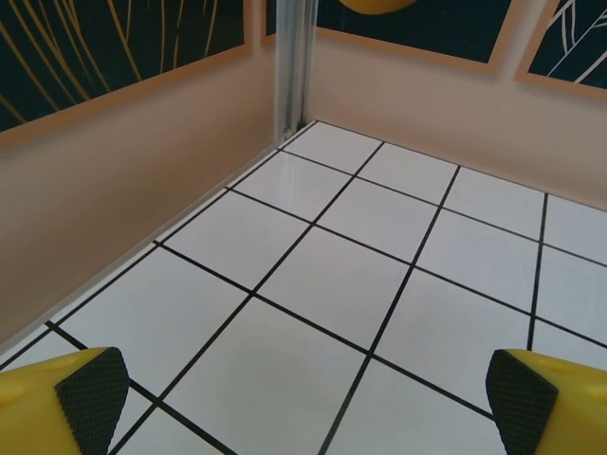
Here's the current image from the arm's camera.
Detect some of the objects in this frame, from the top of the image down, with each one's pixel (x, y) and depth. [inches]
- metal corner post: [296, 19]; 18.0 in
- framed botanical picture: [468, 34]; 15.9 in
- framed botanical picture: [566, 50]; 14.6 in
- framed botanical picture: [64, 62]; 10.3 in

